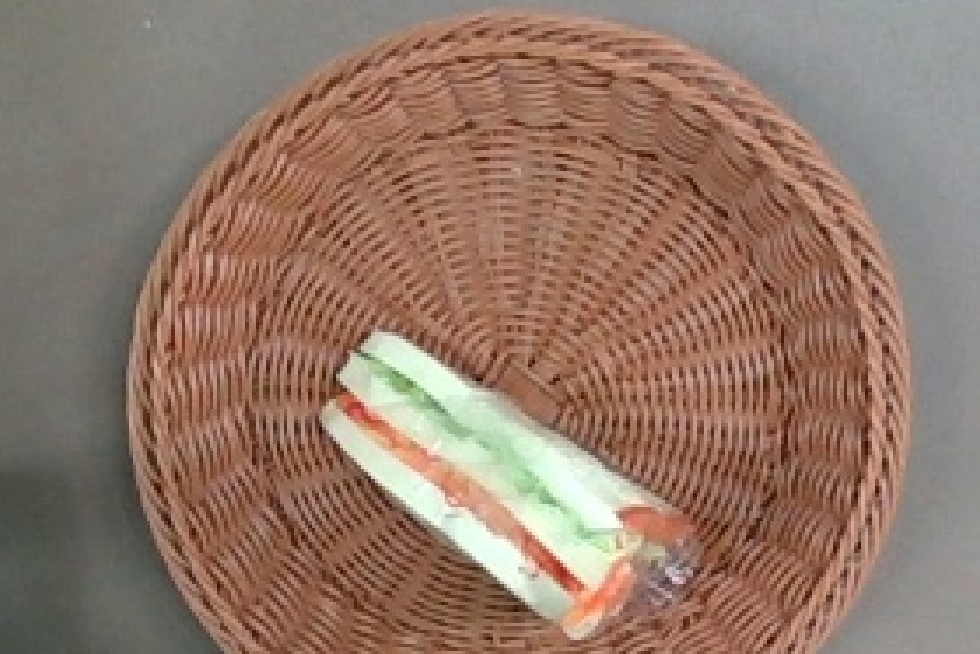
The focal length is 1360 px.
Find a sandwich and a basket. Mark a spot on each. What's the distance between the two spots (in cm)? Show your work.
Sandwich: at (509, 480), depth ≈ 47.5 cm
Basket: at (516, 120), depth ≈ 51.8 cm
Gap in the image plane ≈ 13.9 cm
Depth gap = 51.8 - 47.5 = 4.3 cm
Distance = √(gap in the image plane² + depth gap²) = √(13.9² + 4.3²) = 14.5 cm
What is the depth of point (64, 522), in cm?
58.1
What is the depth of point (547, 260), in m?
0.53
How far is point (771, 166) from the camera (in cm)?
48.0
